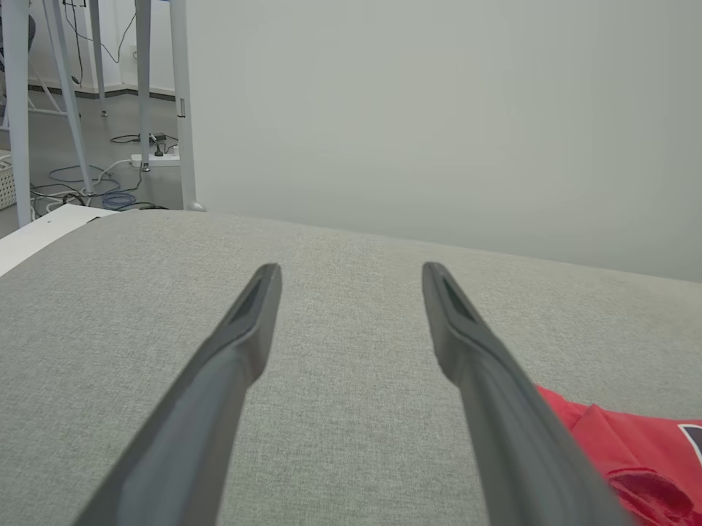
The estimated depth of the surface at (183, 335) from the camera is 28 centimeters.
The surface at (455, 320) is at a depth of 8 centimeters.
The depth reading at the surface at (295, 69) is 61 centimeters.
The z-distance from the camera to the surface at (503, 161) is 66 centimeters.
